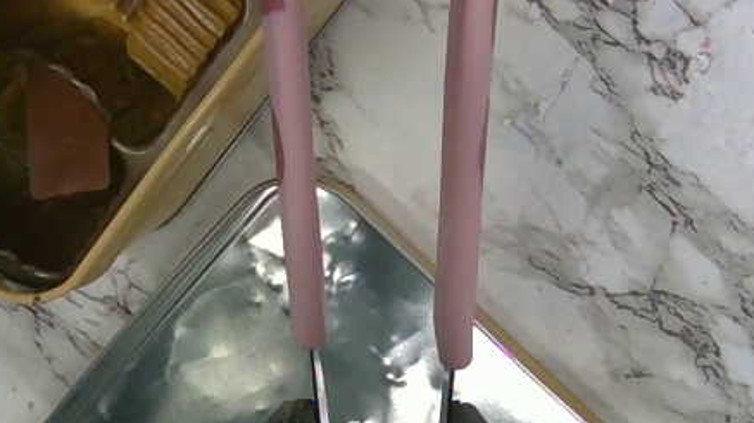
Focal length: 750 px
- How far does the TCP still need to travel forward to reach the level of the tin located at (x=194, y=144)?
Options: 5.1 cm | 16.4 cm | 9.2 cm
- 5.1 cm
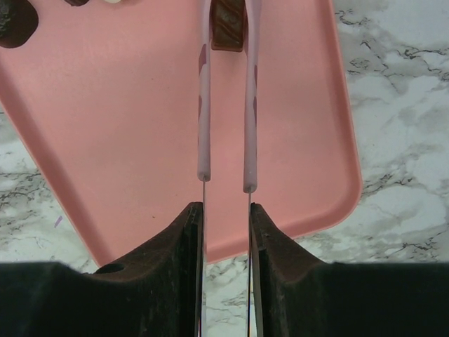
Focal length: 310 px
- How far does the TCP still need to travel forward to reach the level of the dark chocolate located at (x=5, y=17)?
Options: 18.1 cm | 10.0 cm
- 10.0 cm
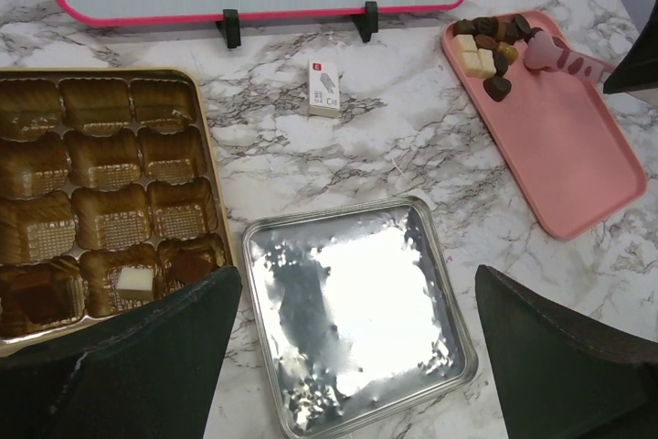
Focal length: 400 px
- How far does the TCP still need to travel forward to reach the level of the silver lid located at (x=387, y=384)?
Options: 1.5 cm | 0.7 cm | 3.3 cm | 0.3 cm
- 3.3 cm
